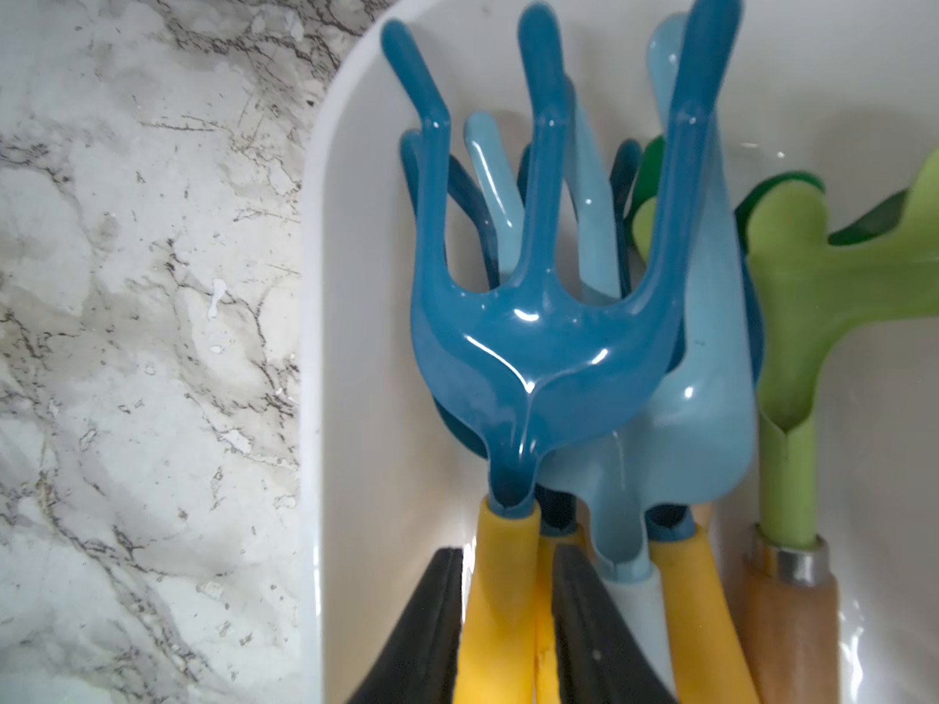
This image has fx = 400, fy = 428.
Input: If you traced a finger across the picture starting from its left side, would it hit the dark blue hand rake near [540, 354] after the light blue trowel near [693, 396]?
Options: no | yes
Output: no
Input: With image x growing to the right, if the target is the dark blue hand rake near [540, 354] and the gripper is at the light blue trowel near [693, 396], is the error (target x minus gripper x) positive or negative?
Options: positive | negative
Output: negative
